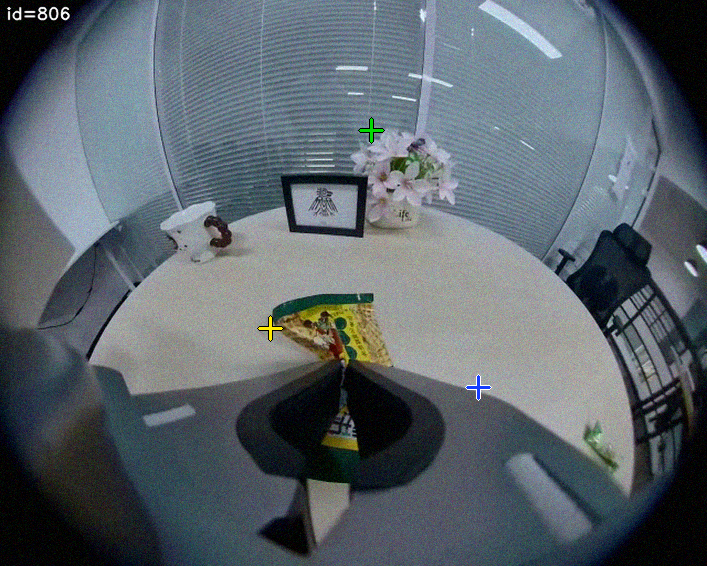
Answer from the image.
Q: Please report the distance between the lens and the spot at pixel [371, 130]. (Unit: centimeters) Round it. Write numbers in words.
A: forty-five centimetres
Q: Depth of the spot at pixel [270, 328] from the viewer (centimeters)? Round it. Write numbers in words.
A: sixteen centimetres
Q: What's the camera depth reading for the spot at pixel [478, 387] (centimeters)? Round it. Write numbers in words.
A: twelve centimetres
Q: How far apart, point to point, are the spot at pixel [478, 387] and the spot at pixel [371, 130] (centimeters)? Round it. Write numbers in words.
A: sixty-nine centimetres
